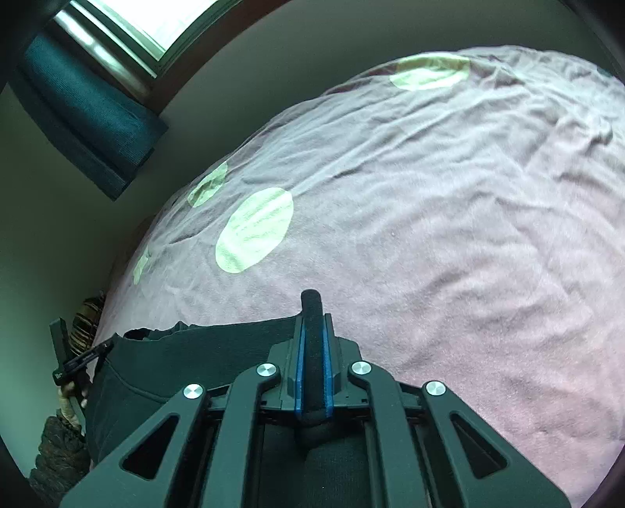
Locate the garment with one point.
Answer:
(188, 364)

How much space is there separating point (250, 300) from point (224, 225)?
12.4cm

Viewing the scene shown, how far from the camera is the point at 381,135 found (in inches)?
7.49

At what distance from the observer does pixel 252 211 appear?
0.243 m

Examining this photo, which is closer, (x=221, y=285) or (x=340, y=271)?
(x=340, y=271)

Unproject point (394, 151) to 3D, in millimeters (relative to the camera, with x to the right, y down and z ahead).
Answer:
(64, -90, 173)

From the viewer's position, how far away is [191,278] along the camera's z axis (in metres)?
0.256

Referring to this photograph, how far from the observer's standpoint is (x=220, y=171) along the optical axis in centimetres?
37.1

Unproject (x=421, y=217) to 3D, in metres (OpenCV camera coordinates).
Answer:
(0.065, -0.028, 0.135)

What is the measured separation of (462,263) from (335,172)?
133mm

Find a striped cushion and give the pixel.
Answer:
[88,317]

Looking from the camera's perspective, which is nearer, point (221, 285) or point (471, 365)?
point (471, 365)

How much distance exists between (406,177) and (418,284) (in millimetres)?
82

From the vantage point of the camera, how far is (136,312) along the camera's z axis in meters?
0.341

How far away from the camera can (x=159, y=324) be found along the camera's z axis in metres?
0.262

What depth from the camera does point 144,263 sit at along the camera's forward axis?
0.421 m

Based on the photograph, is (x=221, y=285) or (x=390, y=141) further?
(x=221, y=285)

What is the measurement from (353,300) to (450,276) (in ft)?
0.186

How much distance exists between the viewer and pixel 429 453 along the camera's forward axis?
4.9cm
